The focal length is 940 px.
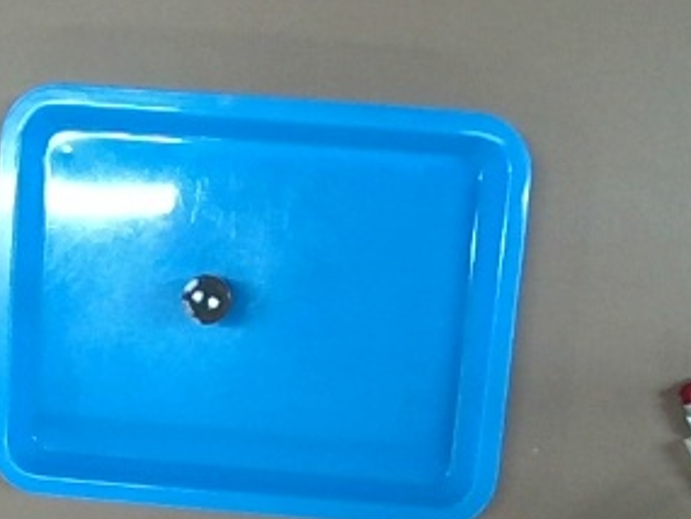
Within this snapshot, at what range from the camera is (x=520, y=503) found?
642 millimetres

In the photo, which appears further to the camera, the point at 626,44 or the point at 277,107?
the point at 626,44

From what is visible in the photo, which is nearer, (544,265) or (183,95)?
(183,95)

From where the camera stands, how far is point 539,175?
0.644 m

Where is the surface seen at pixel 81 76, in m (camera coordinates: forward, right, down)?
(0.621, -0.174, -0.120)

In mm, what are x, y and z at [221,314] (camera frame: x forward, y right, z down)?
(593, -79, 35)

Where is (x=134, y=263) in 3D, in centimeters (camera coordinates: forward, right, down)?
(62.1, -14.1, 0.2)

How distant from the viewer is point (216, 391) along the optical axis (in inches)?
24.60

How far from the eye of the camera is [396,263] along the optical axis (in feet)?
2.082

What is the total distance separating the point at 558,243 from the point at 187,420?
0.272m

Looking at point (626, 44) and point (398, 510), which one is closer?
point (398, 510)

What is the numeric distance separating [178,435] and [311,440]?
3.57 inches

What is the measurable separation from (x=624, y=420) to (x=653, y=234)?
0.124 meters

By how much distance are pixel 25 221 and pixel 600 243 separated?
0.377 metres

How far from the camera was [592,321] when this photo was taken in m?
0.646

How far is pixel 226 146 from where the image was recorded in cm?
62.7

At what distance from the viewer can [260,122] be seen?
0.609 metres

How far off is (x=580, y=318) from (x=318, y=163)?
201 mm

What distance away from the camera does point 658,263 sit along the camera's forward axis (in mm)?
650

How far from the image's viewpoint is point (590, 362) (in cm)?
64.6
